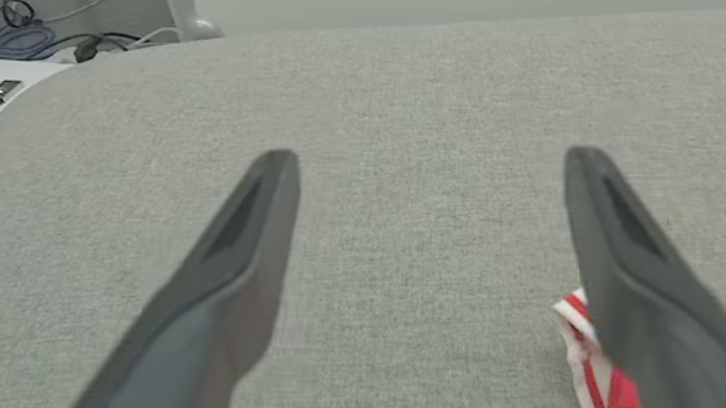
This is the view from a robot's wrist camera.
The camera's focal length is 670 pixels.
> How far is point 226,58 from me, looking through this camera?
Approx. 0.462 m.
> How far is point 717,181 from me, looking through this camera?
Approx. 0.301 m.
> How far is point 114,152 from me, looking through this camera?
Approx. 0.392 m.
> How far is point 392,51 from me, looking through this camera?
Approx. 0.435 m.
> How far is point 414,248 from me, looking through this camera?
Approx. 0.300 m.
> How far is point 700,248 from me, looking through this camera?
Approx. 0.276 m.
